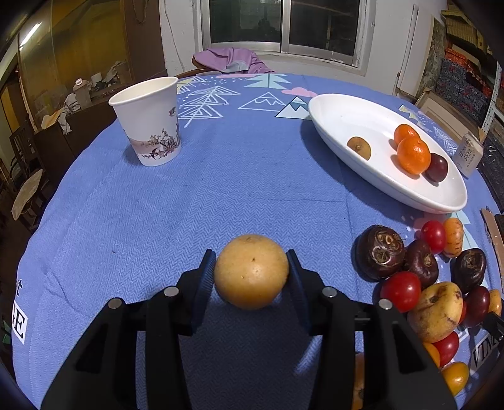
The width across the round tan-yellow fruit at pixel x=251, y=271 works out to four centimetres.
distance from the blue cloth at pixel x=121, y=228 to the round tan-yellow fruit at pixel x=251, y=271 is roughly twelve centimetres
